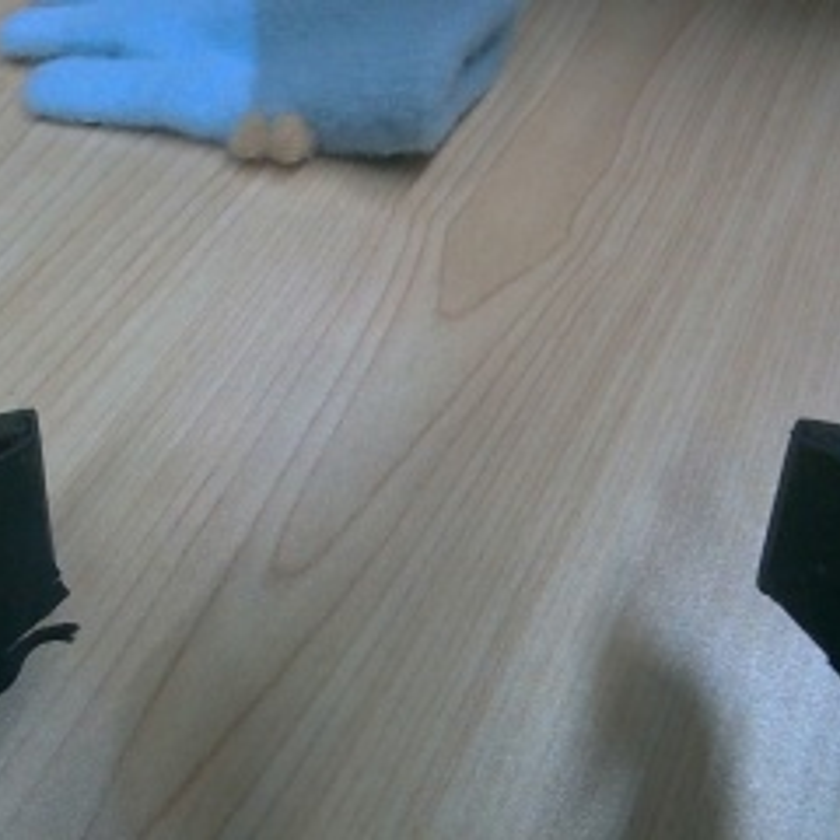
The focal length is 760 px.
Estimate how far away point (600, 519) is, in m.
0.120
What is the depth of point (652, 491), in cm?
12.3
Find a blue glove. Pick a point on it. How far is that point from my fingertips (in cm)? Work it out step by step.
Where the fingertips would meet: at (400, 471), depth ≈ 11.4 cm
Blue glove: at (278, 78), depth ≈ 16.8 cm
Ahead = object depth − fingertip depth = 16.8 − 11.4 = 5.4 cm
Right of the fingertips ≈ -2.2 cm
Down from the fingertips ≈ -8.3 cm
Total distance = √(ahead² + right² + down²) = √(5.4² + (-2.2)² + (-8.3)²) = 10.1 cm
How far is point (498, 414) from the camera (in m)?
0.132
